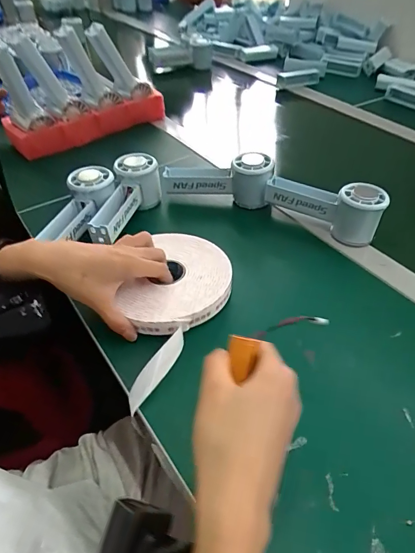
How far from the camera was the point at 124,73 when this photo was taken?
0.700 meters

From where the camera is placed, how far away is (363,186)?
454mm

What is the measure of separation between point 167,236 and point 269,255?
127 mm

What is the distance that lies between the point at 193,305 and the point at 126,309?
0.065 m

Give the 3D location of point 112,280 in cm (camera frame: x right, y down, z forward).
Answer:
(-8.9, 0.4, 36.1)

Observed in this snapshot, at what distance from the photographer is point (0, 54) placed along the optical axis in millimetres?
564

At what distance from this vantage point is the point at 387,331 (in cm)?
36.3

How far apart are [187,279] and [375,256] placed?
238 millimetres

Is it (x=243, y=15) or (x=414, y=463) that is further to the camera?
(x=243, y=15)

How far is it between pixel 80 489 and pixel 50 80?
1.978 ft

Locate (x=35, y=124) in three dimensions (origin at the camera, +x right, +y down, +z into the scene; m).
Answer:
(-0.277, -0.245, 0.646)

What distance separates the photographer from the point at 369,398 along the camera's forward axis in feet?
1.052

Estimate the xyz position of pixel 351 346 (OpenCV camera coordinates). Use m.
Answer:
(0.143, 0.070, 0.360)

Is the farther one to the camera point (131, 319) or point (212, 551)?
point (131, 319)

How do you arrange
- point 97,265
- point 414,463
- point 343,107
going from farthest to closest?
point 343,107, point 97,265, point 414,463

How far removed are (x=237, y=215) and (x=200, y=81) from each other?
627mm

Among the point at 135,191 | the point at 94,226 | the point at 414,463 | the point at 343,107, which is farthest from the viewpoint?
the point at 343,107

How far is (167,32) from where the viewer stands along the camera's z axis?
1394 mm

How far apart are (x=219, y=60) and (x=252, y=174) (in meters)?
0.696

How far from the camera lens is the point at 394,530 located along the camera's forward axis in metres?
0.240

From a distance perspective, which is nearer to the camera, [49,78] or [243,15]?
[49,78]

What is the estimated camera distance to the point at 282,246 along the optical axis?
467 mm

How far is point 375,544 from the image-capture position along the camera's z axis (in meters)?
0.234
